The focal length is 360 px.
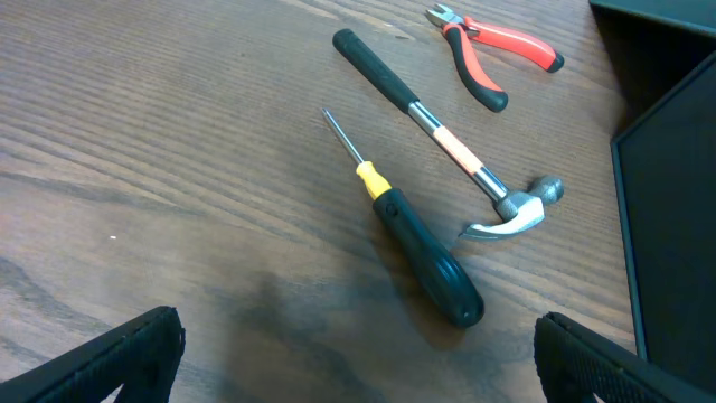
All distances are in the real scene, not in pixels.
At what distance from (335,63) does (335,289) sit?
15.8cm

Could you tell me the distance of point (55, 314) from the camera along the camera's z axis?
0.532 ft

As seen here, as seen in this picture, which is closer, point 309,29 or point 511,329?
point 511,329

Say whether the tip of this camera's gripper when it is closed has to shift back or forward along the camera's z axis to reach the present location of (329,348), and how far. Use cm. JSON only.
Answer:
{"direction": "forward", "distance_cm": 7.1}

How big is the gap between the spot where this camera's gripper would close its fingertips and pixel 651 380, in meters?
0.061

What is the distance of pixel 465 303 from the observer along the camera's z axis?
166mm

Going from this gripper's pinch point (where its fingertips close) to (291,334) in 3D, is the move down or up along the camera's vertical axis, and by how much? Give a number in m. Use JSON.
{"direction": "down", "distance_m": 0.027}

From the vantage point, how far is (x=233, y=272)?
0.585 ft

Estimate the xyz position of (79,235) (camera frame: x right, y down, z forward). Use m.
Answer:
(-0.140, 0.017, 0.180)

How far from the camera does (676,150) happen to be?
0.603ft

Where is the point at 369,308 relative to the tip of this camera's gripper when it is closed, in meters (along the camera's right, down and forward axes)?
(0.005, 0.018, 0.082)

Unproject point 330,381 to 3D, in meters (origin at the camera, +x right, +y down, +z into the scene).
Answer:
(-0.013, 0.079, 0.160)

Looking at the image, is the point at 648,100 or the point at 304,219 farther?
the point at 648,100

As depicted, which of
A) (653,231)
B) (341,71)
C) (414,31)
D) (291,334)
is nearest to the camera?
(291,334)

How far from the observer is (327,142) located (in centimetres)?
22.0

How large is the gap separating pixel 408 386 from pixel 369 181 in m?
0.104

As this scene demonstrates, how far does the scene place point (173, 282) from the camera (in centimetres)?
17.3

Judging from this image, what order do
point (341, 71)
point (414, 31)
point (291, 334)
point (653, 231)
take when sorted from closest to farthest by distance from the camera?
point (291, 334) → point (653, 231) → point (341, 71) → point (414, 31)

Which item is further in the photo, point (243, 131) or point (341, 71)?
point (341, 71)

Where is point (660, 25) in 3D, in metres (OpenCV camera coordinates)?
(0.190, -0.113, 0.228)

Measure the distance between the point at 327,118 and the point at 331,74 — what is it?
39mm

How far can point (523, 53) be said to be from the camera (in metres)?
0.275

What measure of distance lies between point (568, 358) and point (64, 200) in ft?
0.756

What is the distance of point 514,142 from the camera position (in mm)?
236

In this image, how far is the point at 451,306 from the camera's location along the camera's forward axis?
0.166 m

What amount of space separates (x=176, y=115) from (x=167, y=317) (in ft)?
0.546

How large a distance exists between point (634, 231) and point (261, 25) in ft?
0.908
